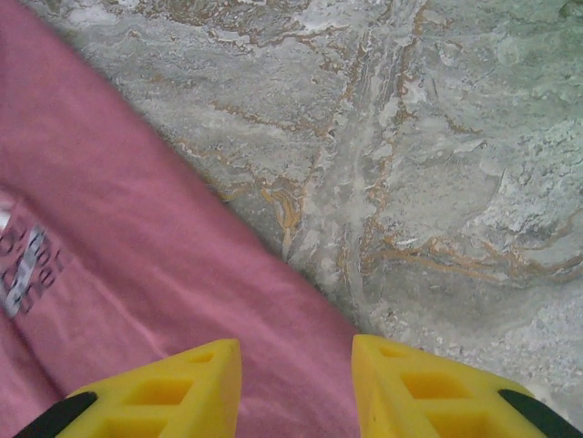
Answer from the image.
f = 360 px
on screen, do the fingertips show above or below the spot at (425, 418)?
Above.

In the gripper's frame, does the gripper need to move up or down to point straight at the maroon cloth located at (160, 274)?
Down.

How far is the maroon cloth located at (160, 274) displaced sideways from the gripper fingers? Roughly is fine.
Left: 79 mm.

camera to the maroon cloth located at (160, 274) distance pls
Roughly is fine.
211 mm.

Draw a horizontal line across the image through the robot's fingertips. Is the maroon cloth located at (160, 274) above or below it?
Above.

